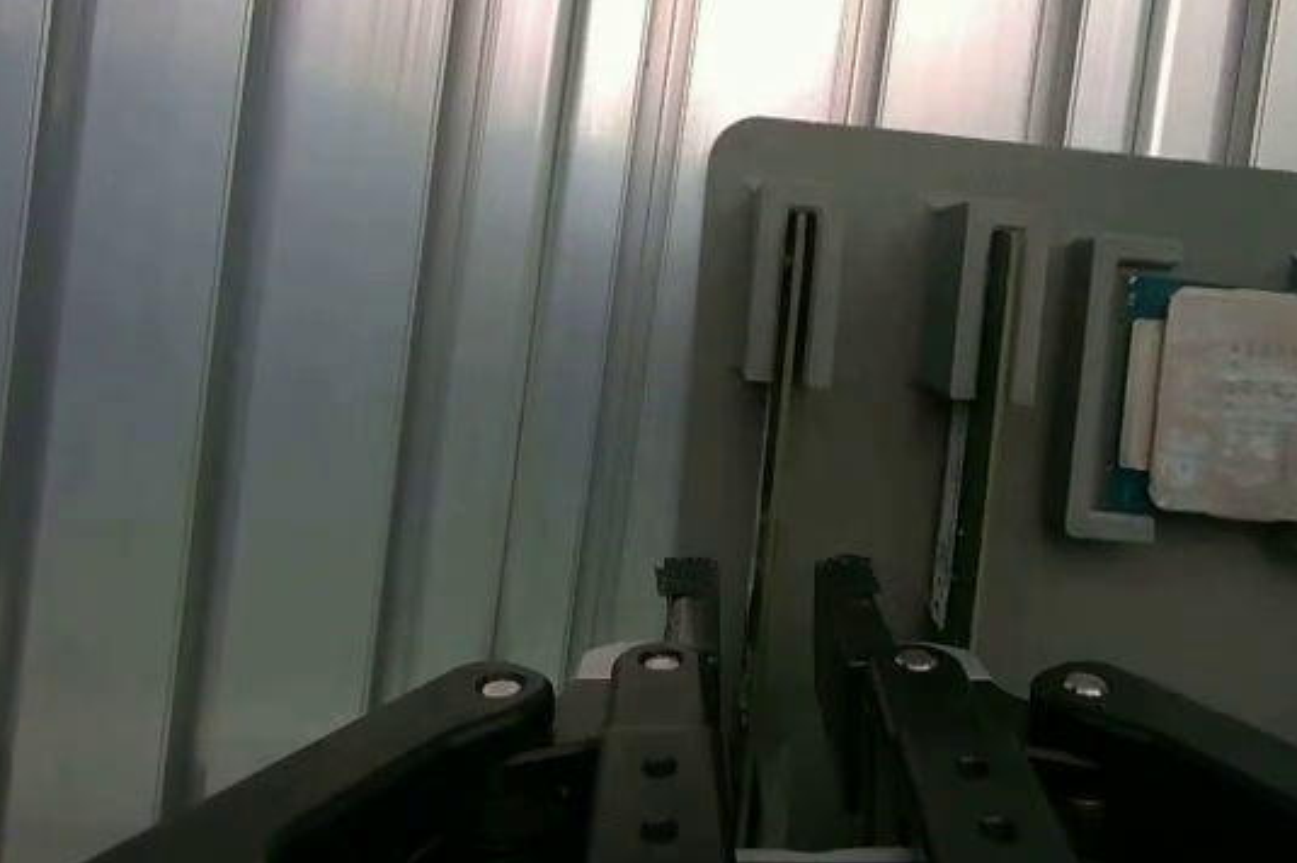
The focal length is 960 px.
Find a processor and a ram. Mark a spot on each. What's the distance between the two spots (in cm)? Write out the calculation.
Processor: at (1252, 410), depth ≈ 17.9 cm
Ram: at (781, 384), depth ≈ 16.9 cm
Gap across the image ≈ 9.0 cm
Depth gap = 17.9 − 16.9 = 1.0 cm
Straight-line distance = √(gap across the image² + depth gap²) = √(9.0² + 1.0²) = 9.1 cm
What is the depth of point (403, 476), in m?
0.194
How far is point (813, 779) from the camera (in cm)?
18.7
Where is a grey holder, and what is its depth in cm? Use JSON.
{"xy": [890, 529], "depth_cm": 18.9}
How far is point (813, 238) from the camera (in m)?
0.168
